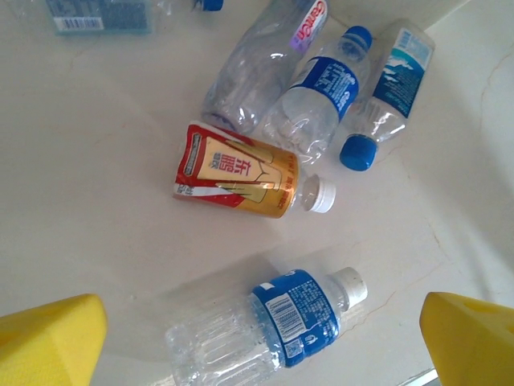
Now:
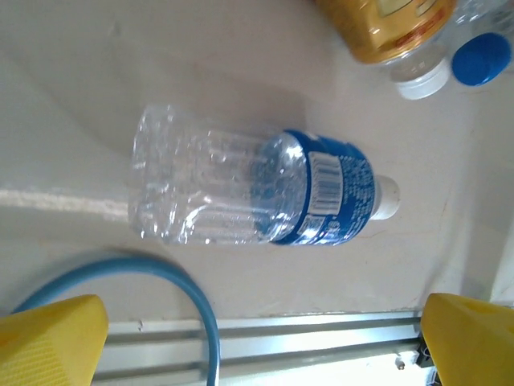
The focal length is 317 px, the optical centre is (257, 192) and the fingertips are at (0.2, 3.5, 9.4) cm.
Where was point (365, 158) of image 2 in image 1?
[309, 278]
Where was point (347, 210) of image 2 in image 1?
[311, 323]
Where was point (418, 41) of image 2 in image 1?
[292, 190]
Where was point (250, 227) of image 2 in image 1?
[257, 371]
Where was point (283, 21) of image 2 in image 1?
[217, 226]
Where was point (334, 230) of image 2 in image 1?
[314, 340]
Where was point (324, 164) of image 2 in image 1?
[277, 305]
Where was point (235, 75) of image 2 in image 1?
[210, 272]
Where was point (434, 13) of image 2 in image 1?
[286, 176]
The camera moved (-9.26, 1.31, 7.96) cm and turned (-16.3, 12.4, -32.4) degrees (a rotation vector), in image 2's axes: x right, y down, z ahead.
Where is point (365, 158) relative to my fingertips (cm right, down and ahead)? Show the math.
Match in image 1: (309, 278)
Lens distortion: small
Corrected for the turn = (309, 278) rotated by (16.3, -12.4, 32.4) degrees = (215, 185)
Parallax in x = 215 − 365 = -150 px
Pixels from centre = 215 − 257 = -42 px
Depth = (focal length × move right − pixels from centre × move ahead) / parallax = (317 × (-9.26) − (-42) × 7.96) / (-150) = (-2935.42 − (-334.32)) / (-150) = -2601.1 / (-150) = 17.3 cm
Right of the camera = (x − centre x) × depth / focal length = (365 − 257) × 17.3 / 317 = 5.9 cm
Down from the camera = (y − centre y) × depth / focal length = (158 − 192) × 17.3 / 317 = -1.9 cm
From the fingertips = (right, down, depth) − fingertips = (5.9, -1.9, 17.3) − (0.2, 3.5, 9.4) = (5.7, -5.4, 7.9) cm
Between the fingers? no
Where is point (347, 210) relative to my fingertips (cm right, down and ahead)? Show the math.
Match in image 1: (311, 323)
Lens distortion: small
Corrected for the turn = (311, 323) rotated by (16.3, -12.4, 32.4) degrees = (194, 220)
Parallax in x = 194 − 347 = -153 px
Pixels from centre = 194 − 257 = -63 px
Depth = (focal length × move right − pixels from centre × move ahead) / parallax = (317 × (-9.26) − (-63) × 7.96) / (-153) = (-2935.42 − (-501.48)) / (-153) = -2433.94 / (-153) = 15.9 cm
Right of the camera = (x − centre x) × depth / focal length = (347 − 257) × 15.9 / 317 = 4.5 cm
Down from the camera = (y − centre y) × depth / focal length = (210 − 192) × 15.9 / 317 = 0.9 cm
From the fingertips = (right, down, depth) − fingertips = (4.5, 0.9, 15.9) − (0.2, 3.5, 9.4) = (4.3, -2.6, 6.5) cm
Between the fingers? no
